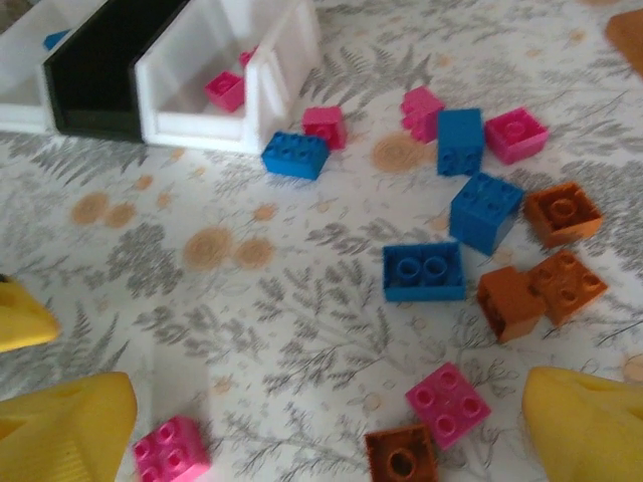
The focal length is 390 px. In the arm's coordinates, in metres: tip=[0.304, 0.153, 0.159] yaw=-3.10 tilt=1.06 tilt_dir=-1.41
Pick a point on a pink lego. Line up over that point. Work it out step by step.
Pink lego: pixel (445, 401)
Where the gripper would land: (383, 453)
Offset right in the image ≈ 0.034 m
Offset up in the image ≈ 0.022 m
Image right, in the arm's axes = (cos(yaw), sin(yaw)) = (cos(-3.10), sin(-3.10)) = (-0.999, -0.042)
Image up, in the arm's axes = (-sin(yaw), cos(yaw)) = (0.042, -0.999)
Move = offset right · image right + offset up · image up = 0.034 · (-0.999, -0.042) + 0.022 · (0.042, -0.999) = (-0.033, -0.023) m
New position = tip + move = (0.304, 0.153) + (-0.033, -0.023) = (0.271, 0.130) m
Length of the move = √((-0.033)² + (-0.023)²) = 0.040 m
Lined up to begin with (within 0.02 m)? 0.040 ≥ 0.02, so no
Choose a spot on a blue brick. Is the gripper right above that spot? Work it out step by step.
Blue brick: pixel (420, 271)
Where the gripper would land: (383, 453)
Offset right in the image ≈ 0.033 m
Offset up in the image ≈ 0.099 m
Image right, in the arm's axes = (cos(yaw), sin(yaw)) = (cos(-3.10), sin(-3.10)) = (-0.999, -0.042)
Image up, in the arm's axes = (-sin(yaw), cos(yaw)) = (0.042, -0.999)
Move = offset right · image right + offset up · image up = 0.033 · (-0.999, -0.042) + 0.099 · (0.042, -0.999) = (-0.029, -0.100) m
New position = tip + move = (0.304, 0.153) + (-0.029, -0.100) = (0.275, 0.053) m
Length of the move = √((-0.029)² + (-0.100)²) = 0.104 m
Lined up (within 0.02 m)? 0.104 ≥ 0.02, so no
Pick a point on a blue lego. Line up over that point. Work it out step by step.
Blue lego: pixel (460, 131)
Where the gripper would land: (383, 453)
Offset right in the image ≈ 0.077 m
Offset up in the image ≈ 0.198 m
Image right, in the arm's axes = (cos(yaw), sin(yaw)) = (cos(-3.10), sin(-3.10)) = (-0.999, -0.042)
Image up, in the arm's axes = (-sin(yaw), cos(yaw)) = (0.042, -0.999)
Move = offset right · image right + offset up · image up = 0.077 · (-0.999, -0.042) + 0.198 · (0.042, -0.999) = (-0.069, -0.201) m
New position = tip + move = (0.304, 0.153) + (-0.069, -0.201) = (0.235, -0.048) m
Length of the move = √((-0.069)² + (-0.201)²) = 0.213 m
Lined up to begin with (within 0.02 m)? 0.213 ≥ 0.02, so no
